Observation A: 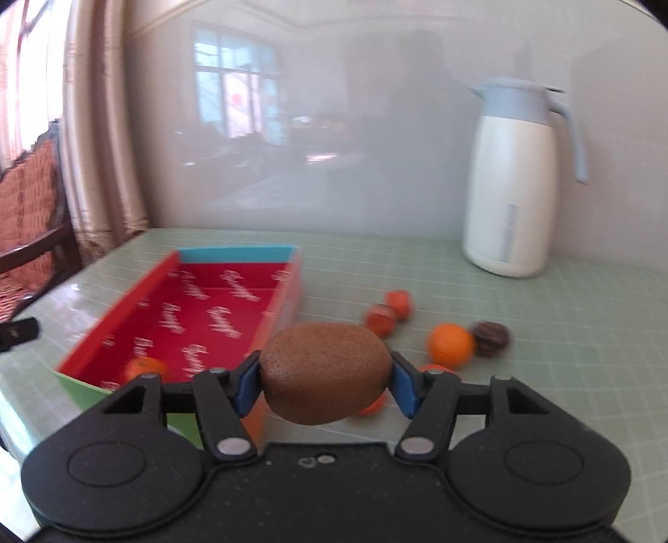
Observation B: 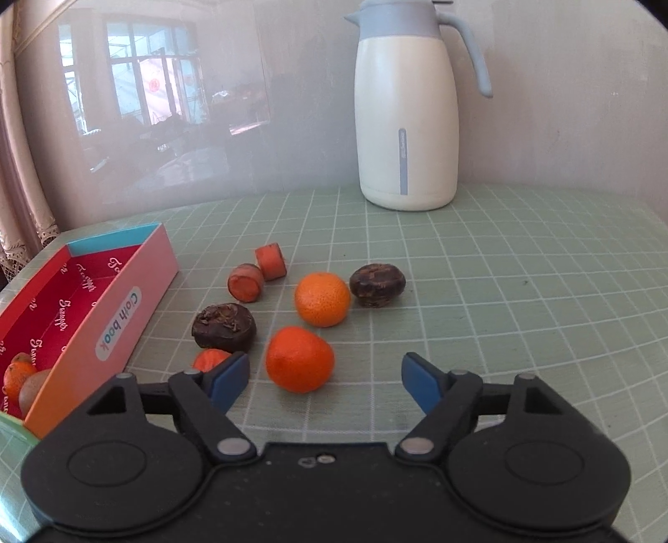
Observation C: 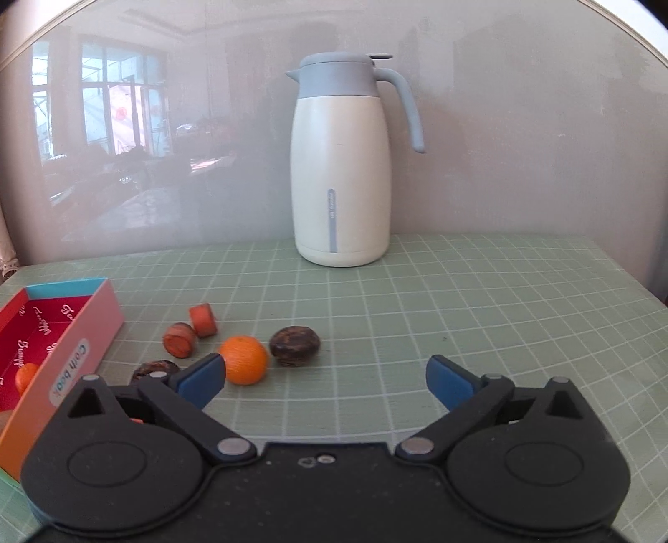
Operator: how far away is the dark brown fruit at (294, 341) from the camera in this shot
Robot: Approximately 237 mm
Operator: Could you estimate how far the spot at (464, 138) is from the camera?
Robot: Approximately 424 mm
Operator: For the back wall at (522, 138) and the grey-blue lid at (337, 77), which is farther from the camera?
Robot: The back wall
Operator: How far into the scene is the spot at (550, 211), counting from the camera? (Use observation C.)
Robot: Approximately 474 mm
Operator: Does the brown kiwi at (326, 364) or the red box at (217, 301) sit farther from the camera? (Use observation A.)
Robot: The red box
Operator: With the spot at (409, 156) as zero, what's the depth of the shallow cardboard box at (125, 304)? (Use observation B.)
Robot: Approximately -103 mm
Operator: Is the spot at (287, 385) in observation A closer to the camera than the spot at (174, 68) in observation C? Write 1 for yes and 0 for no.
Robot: 1
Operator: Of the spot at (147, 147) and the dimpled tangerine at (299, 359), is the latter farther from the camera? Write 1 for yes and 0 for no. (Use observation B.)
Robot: 0
